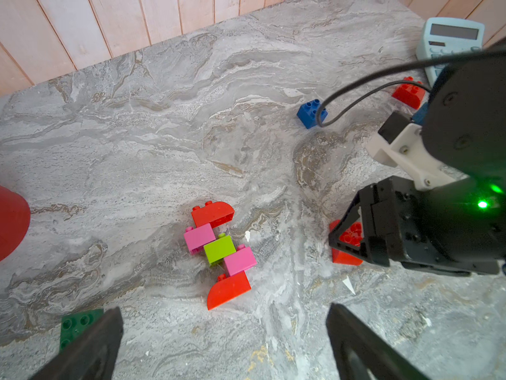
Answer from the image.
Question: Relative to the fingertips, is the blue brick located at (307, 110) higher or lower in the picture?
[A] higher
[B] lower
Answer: [A]

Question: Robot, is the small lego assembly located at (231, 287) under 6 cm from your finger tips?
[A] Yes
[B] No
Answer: [B]

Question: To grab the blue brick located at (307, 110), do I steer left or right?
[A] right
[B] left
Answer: [A]

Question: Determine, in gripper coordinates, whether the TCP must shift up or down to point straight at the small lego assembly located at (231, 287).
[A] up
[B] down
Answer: [B]

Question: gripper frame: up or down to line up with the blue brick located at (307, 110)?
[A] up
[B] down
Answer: [A]

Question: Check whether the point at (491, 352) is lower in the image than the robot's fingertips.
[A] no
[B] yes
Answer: [B]

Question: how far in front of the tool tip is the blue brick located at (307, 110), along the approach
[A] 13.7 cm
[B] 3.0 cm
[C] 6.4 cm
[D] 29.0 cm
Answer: [D]

